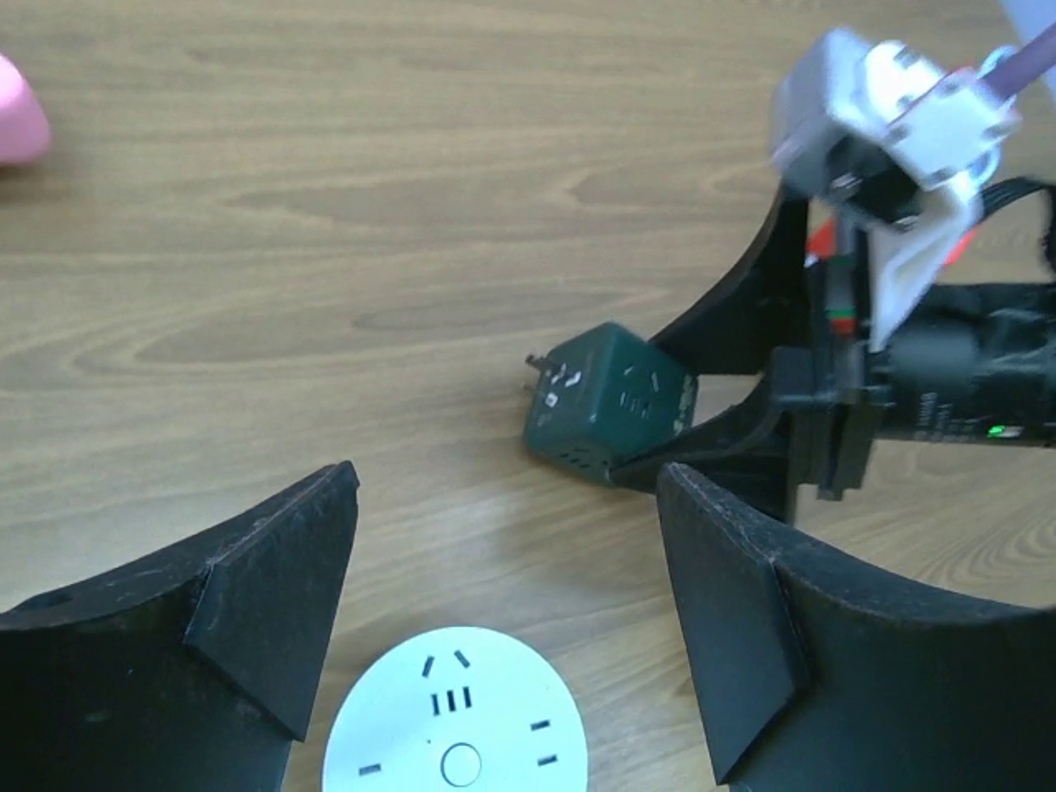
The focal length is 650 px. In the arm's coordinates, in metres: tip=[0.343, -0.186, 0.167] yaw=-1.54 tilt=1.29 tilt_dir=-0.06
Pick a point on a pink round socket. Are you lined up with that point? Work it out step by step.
Pink round socket: at (27, 139)
Where the gripper would land if lowered straight down: (412, 569)
Offset right in the picture ≈ -0.173 m
Offset up in the picture ≈ 0.158 m
Picture right, in the arm's axes = (cos(yaw), sin(yaw)) = (cos(-1.54), sin(-1.54)) = (0.031, -1.000)
Picture up, in the arm's axes = (-sin(yaw), cos(yaw)) = (1.000, 0.031)
Move = offset right * picture right + offset up * picture up = -0.173 * (0.031, -1.000) + 0.158 * (1.000, 0.031) = (0.153, 0.178) m
New position = tip + move = (0.343, -0.186) + (0.153, 0.178) = (0.496, -0.008) m
Length of the move = sqrt(0.153^2 + 0.178^2) = 0.235 m
Lined up (within 0.02 m)? 0.235 >= 0.02, so no
